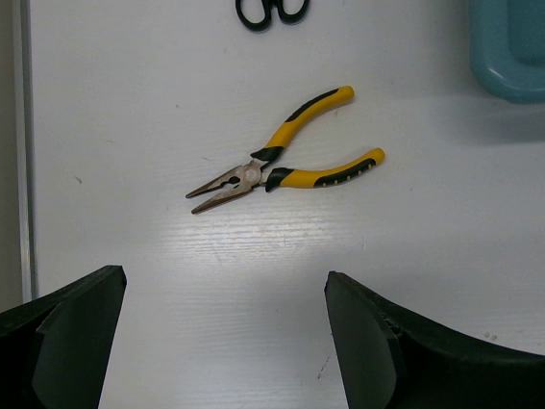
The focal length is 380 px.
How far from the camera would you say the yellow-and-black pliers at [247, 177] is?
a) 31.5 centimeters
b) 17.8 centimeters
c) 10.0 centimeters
a)
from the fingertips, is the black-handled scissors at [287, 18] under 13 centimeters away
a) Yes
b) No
b)
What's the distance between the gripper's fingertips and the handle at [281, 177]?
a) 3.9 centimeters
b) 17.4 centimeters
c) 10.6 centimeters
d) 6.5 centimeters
b)
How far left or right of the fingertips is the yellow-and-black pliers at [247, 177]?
right 1.3 centimeters
